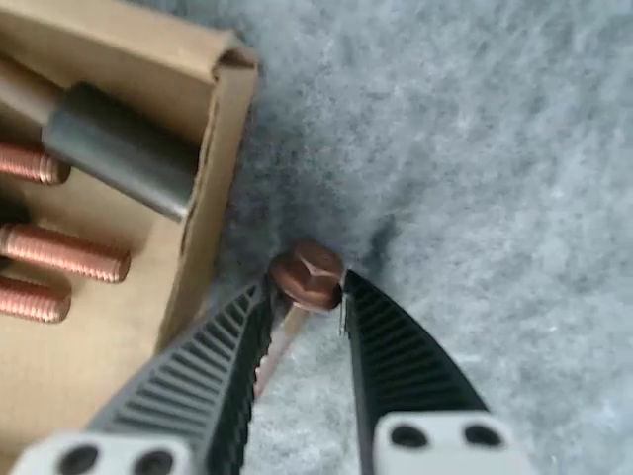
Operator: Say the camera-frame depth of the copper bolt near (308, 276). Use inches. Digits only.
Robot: 4.3
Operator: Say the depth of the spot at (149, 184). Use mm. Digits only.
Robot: 98
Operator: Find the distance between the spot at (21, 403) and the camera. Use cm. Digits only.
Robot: 14.4
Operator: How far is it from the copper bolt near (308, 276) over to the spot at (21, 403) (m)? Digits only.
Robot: 0.109
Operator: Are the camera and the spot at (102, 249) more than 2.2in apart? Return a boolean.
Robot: true
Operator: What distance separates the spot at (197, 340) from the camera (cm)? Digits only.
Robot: 9.8
